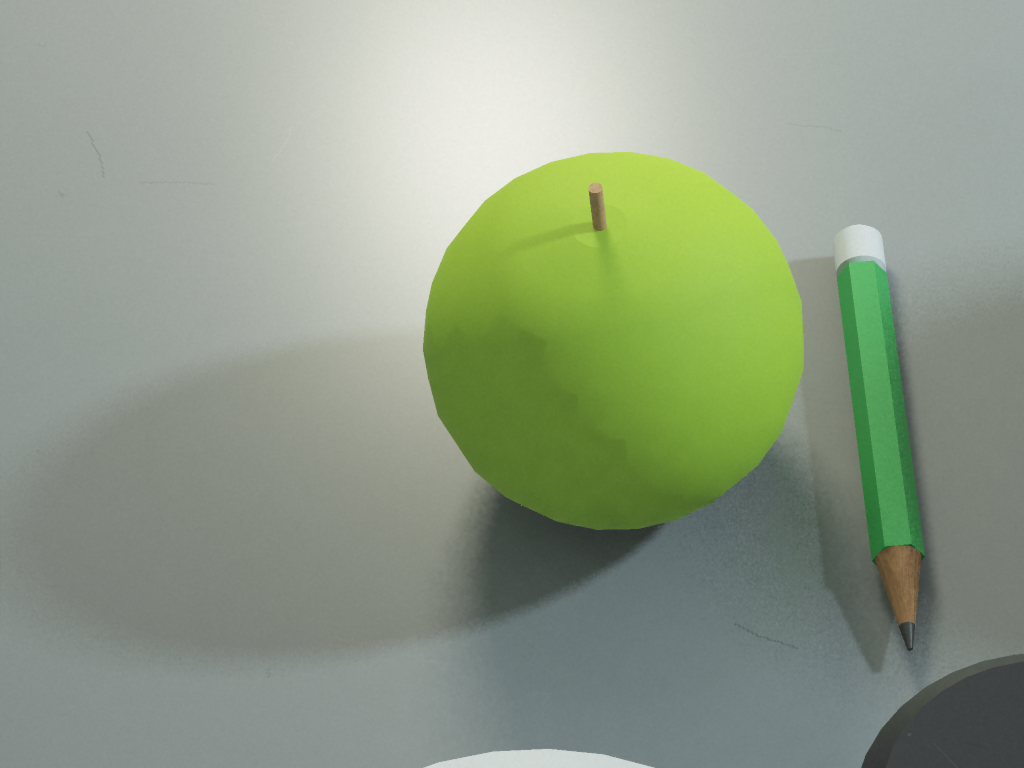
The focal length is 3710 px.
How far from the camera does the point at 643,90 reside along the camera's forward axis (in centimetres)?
76.8

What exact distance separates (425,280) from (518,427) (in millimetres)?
89

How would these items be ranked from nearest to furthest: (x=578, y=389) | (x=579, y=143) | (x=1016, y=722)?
1. (x=1016, y=722)
2. (x=578, y=389)
3. (x=579, y=143)

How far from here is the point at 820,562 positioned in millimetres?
689

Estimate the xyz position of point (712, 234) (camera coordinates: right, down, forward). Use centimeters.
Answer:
(3.6, -2.7, 66.2)

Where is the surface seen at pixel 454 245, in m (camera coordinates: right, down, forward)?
(-0.011, -0.025, 0.677)

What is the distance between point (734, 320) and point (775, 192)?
9.5 centimetres

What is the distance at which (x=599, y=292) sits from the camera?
65.3 cm

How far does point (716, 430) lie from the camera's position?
0.660 metres

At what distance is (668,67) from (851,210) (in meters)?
0.056

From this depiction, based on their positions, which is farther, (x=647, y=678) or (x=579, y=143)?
(x=579, y=143)

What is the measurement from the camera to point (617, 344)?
651mm

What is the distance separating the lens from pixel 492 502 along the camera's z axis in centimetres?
70.5

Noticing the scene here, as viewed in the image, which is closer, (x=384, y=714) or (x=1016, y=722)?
(x=1016, y=722)

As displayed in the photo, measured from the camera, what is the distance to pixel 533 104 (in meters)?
0.769

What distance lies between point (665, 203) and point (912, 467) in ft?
0.243

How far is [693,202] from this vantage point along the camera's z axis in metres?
0.667
